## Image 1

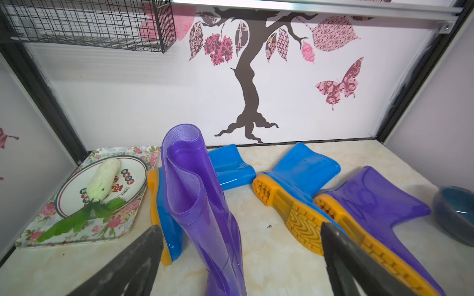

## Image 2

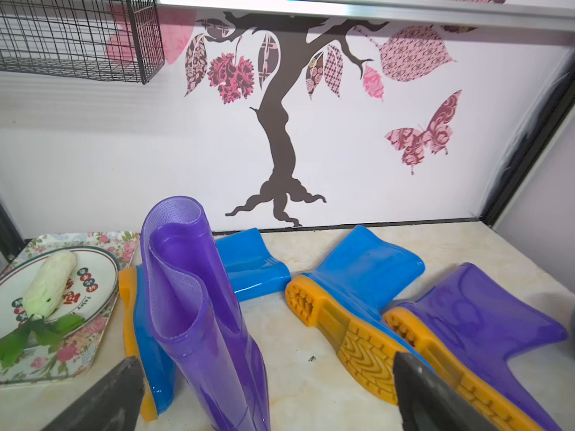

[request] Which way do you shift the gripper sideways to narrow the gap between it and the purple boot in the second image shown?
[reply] right
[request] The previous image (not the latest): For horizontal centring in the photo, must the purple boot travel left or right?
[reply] left
